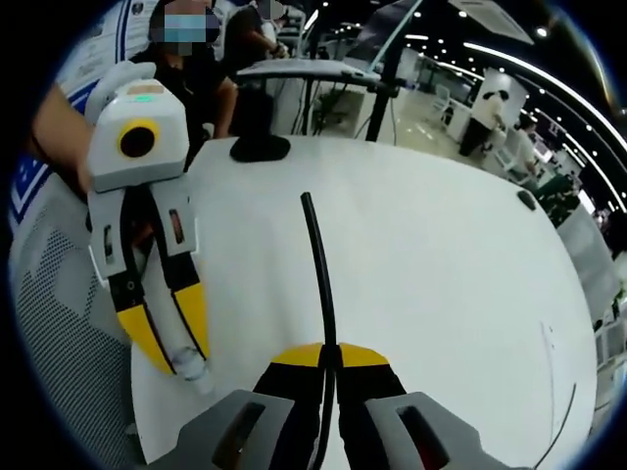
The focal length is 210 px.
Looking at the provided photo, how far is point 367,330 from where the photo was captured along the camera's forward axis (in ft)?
0.569

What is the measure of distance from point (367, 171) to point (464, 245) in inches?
7.77

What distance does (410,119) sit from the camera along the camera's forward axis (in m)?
3.212

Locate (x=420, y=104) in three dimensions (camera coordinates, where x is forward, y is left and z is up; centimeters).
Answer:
(365.7, -230.5, 325.9)

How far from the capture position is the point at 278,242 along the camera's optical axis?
0.218 m

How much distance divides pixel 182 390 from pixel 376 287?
0.693 feet

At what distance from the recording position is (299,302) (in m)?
0.182

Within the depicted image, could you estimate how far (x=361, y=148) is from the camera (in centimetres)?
38.1

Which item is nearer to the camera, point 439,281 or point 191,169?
point 439,281

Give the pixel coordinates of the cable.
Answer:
(319, 263)

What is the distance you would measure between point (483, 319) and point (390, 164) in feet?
1.017

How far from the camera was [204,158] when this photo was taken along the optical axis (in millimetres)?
301

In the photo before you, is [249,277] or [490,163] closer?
[249,277]

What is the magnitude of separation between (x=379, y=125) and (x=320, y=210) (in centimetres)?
42.5

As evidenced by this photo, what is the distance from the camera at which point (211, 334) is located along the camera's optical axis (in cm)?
14.9

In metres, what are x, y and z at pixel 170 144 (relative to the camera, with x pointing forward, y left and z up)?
(0.090, 0.092, 0.060)

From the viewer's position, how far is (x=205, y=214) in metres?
0.226

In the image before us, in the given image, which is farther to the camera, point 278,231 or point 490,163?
point 490,163
